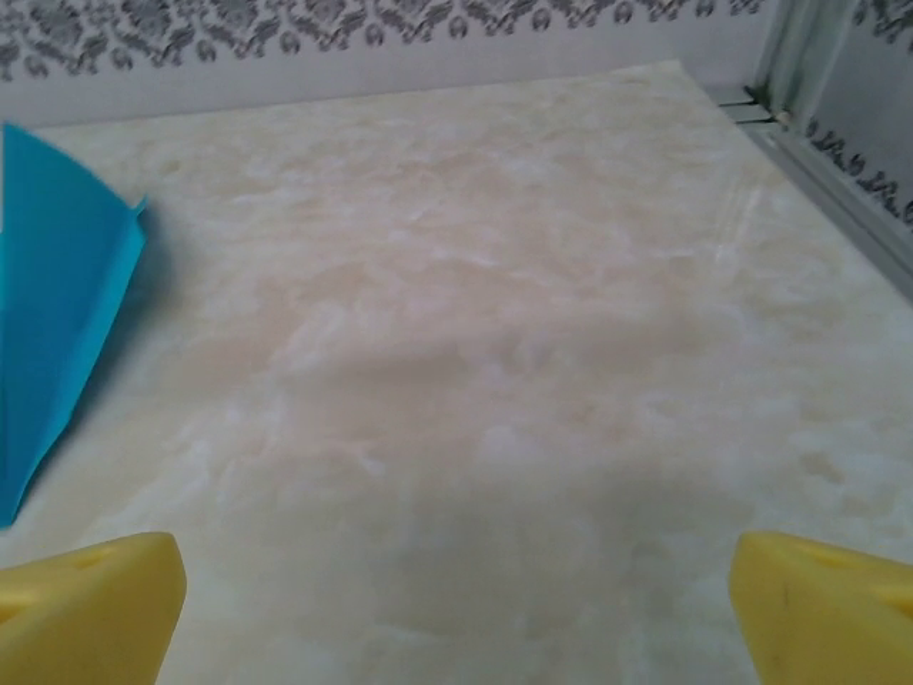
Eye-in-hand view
Tell me the sideways distance I'd have to cover to line up with the thin turquoise-blue paper sheet at pixel (72, 239). -> 174 mm left
how far till the fingertips are even with the thin turquoise-blue paper sheet at pixel (72, 239) -> Around 179 mm
What vertical offset, in the gripper frame, lies between the thin turquoise-blue paper sheet at pixel (72, 239) and the gripper's approach axis? -> 8 mm up
